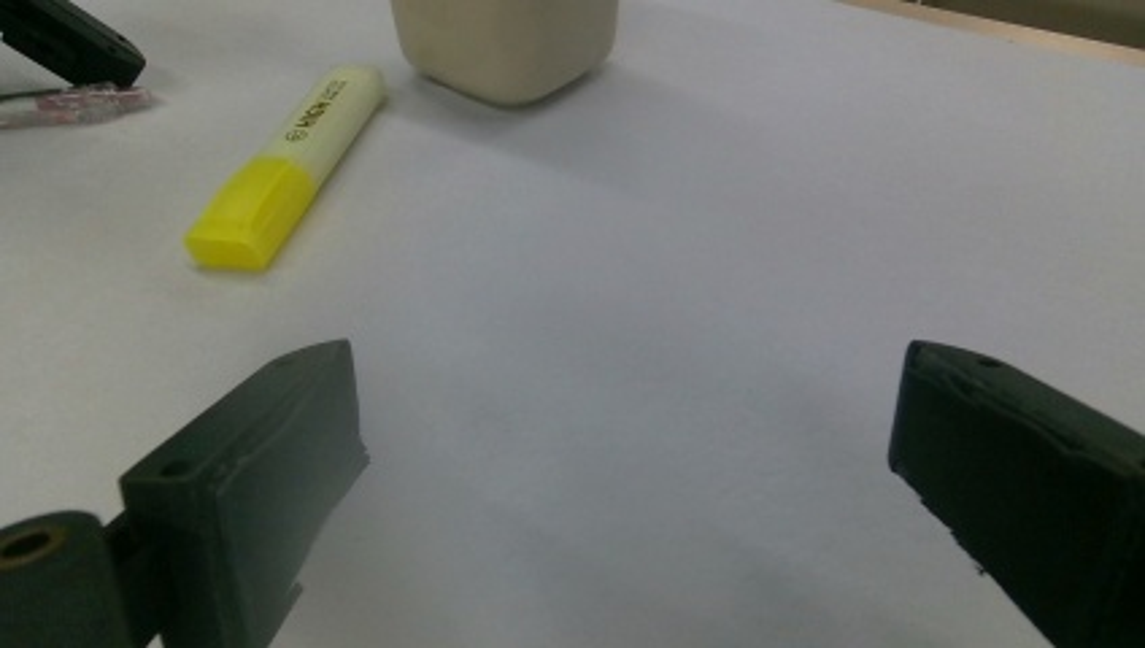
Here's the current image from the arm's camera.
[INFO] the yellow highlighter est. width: 0.02m
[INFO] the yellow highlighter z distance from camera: 0.17m
